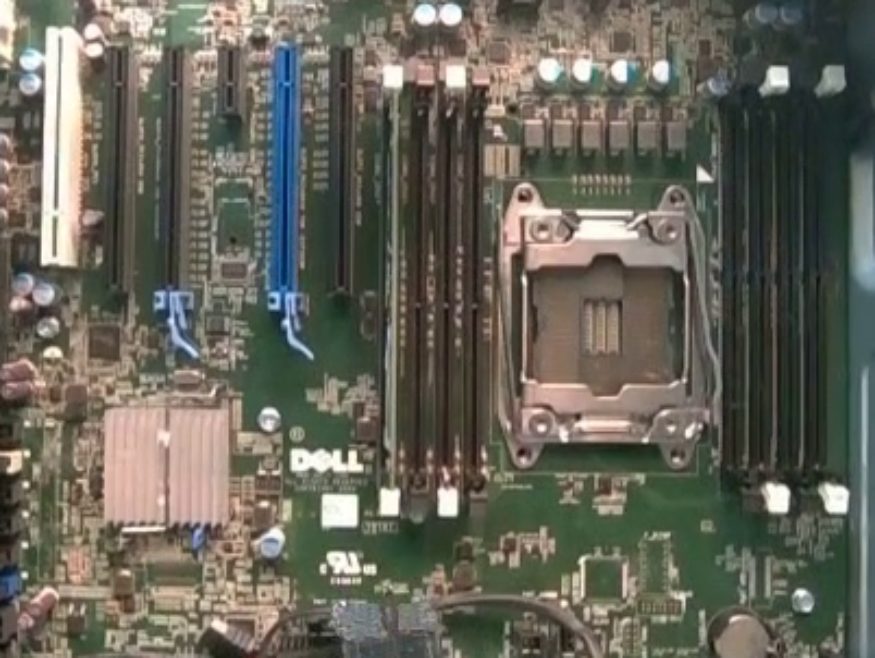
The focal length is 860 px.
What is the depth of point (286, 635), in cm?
30.8
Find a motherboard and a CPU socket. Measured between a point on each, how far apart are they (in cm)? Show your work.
Motherboard: at (427, 284), depth ≈ 31.5 cm
CPU socket: at (601, 360), depth ≈ 31.2 cm
Offset in the image plane ≈ 6.9 cm
Depth offset = 31.5 − 31.2 = 0.3 cm
Distance = √(offset in the image plane² + depth offset²) = √(6.9² + 0.3²) = 6.9 cm
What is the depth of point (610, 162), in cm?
31.7
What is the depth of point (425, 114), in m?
0.313
